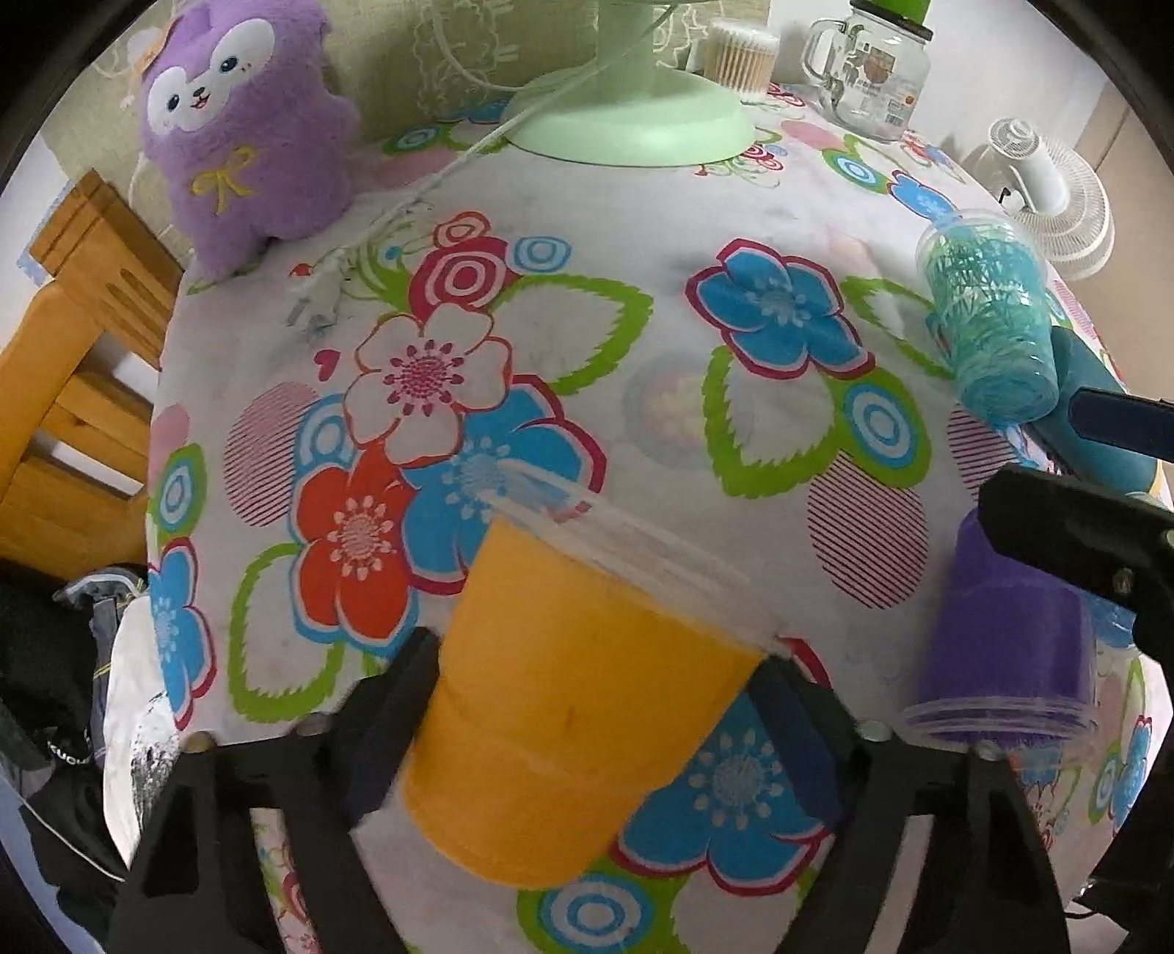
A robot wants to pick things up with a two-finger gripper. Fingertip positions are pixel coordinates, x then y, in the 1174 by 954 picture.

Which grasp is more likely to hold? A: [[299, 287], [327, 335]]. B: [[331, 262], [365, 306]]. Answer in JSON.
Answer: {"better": "A", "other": "slips"}

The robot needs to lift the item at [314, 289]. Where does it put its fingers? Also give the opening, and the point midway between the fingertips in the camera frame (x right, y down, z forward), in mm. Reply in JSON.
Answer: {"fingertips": [[302, 274], [340, 324]], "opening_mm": 62, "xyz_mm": [-133, -105, 173]}

